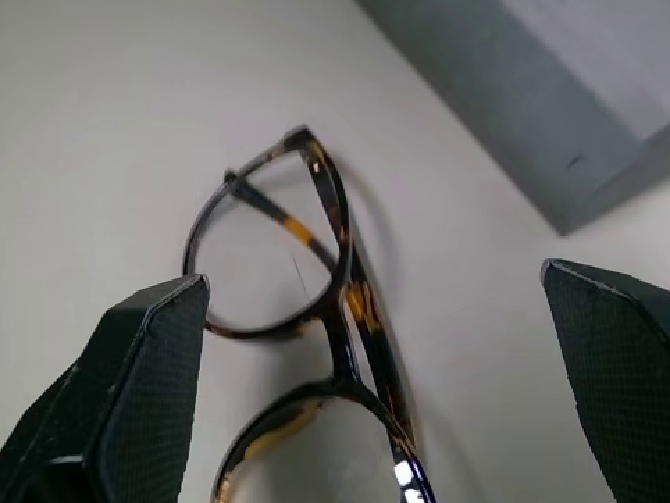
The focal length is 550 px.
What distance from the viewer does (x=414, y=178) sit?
0.170m

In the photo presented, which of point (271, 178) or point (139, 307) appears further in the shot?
point (271, 178)

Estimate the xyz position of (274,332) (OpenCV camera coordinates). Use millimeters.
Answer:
(-16, 21, 140)

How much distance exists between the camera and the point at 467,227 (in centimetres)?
16.1

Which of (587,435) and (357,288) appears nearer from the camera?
(587,435)

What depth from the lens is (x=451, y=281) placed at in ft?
0.495

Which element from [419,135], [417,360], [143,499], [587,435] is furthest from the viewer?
[419,135]

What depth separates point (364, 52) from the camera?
203 millimetres

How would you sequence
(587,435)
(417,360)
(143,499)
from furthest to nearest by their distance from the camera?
1. (417,360)
2. (587,435)
3. (143,499)

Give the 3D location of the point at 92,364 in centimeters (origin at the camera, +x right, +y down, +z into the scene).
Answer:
(-3.0, 1.4, 6.6)

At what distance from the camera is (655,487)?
0.071 m

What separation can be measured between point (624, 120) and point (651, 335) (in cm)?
7.9

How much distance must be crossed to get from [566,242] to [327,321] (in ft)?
0.241

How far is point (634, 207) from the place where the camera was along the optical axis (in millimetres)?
166

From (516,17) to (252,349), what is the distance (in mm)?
112

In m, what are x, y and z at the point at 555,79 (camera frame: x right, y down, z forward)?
(0.057, -0.044, 0.142)

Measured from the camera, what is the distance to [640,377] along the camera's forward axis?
74 mm

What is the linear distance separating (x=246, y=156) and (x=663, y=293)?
12.5 cm

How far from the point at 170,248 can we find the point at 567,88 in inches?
4.47

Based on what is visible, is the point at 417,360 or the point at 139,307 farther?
the point at 417,360

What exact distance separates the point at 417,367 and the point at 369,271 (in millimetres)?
30

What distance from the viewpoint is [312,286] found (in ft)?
0.486

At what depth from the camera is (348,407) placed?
0.430ft
